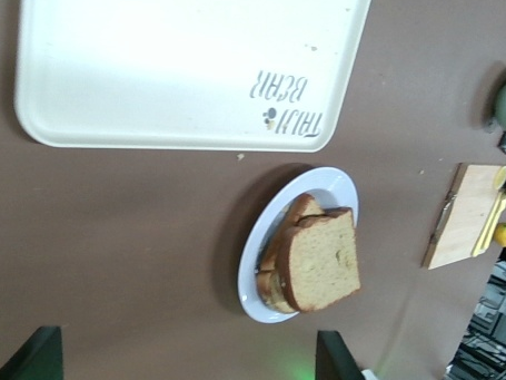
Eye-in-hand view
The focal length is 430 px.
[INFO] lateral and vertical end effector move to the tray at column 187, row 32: 1 inch to the left and 7 inches up
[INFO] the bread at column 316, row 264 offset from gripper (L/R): 5 inches to the right
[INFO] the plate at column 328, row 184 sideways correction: 6 inches to the right
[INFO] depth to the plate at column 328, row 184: 22 inches
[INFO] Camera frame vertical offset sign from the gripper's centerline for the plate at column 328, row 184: up
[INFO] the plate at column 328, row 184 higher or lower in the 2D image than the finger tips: higher
